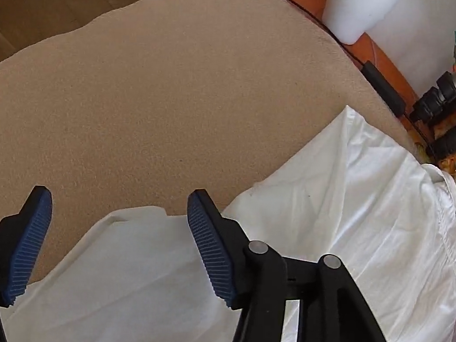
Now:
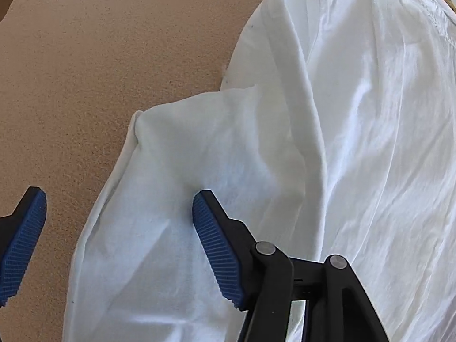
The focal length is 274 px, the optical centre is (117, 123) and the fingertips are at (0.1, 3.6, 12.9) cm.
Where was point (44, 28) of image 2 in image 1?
[113, 56]
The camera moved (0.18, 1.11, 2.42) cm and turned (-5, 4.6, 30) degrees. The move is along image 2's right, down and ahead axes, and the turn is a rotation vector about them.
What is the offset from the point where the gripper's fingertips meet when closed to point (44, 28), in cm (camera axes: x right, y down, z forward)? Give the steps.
Same point in image 1: (113, 56)
Lens distortion: too large to triangulate
Depth by eye ≈ 18.7 cm
Right of the camera ≈ -5.3 cm
Down from the camera ≈ -7.0 cm
Offset = (right, down, depth) - fingertips = (-5.3, -7.0, 18.7) - (0.1, 3.6, 12.9) = (-5.4, -10.6, 5.8) cm
Is that point where the fingertips would close? no
